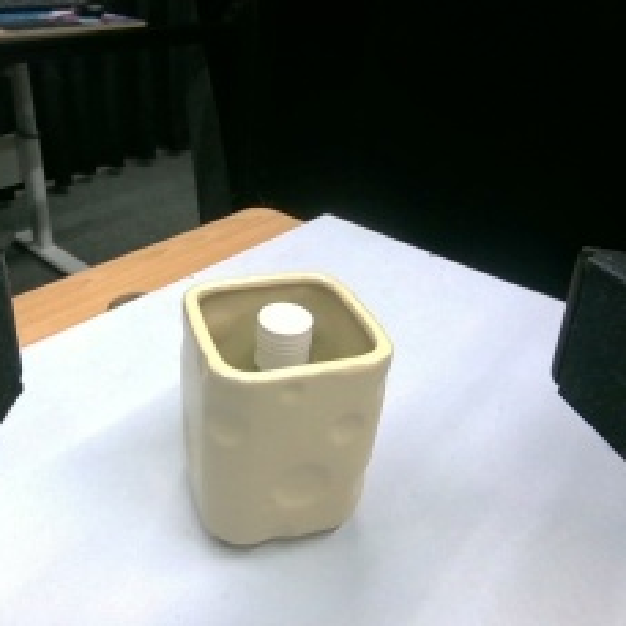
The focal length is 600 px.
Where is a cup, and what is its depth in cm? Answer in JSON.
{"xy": [285, 433], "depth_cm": 24.7}
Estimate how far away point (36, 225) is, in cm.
187.6
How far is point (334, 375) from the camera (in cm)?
23.8
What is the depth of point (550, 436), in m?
0.361
